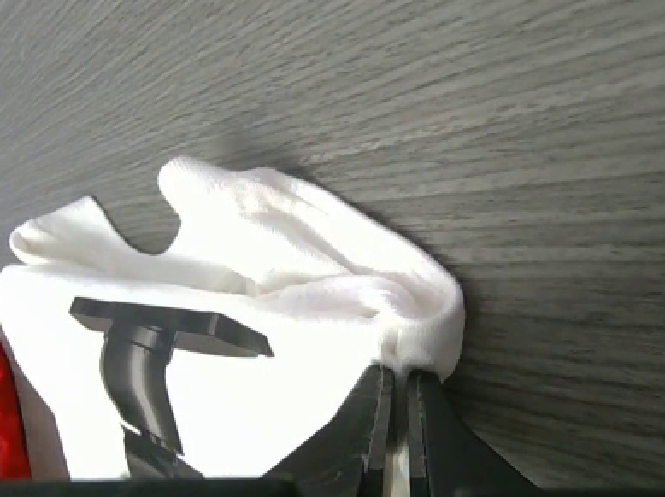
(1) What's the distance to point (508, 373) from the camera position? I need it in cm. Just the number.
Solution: 13.0
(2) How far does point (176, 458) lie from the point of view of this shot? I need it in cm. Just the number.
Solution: 22.4
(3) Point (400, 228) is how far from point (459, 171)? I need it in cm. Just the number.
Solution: 2.2
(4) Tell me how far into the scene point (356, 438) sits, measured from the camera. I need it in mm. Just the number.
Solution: 99
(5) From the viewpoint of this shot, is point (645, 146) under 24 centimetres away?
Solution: yes
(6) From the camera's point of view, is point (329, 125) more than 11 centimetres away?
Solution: yes
